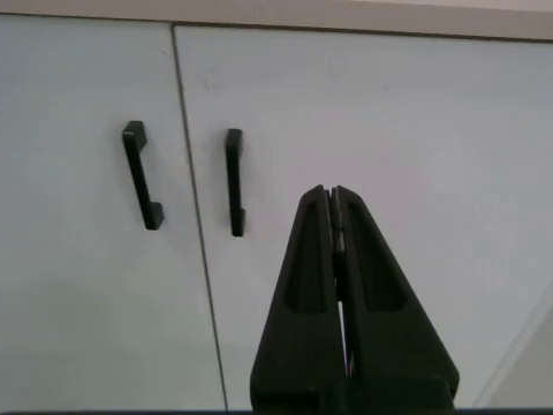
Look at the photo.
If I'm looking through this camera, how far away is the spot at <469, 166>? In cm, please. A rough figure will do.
approx. 34 cm
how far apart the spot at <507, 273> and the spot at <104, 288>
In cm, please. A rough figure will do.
approx. 49 cm
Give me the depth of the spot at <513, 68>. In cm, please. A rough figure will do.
approx. 29 cm
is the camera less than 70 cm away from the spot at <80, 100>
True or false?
true
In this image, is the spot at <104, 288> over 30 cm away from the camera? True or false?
true
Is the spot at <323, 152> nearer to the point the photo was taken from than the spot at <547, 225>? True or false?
true
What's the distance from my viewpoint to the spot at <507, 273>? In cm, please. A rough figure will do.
approx. 44 cm
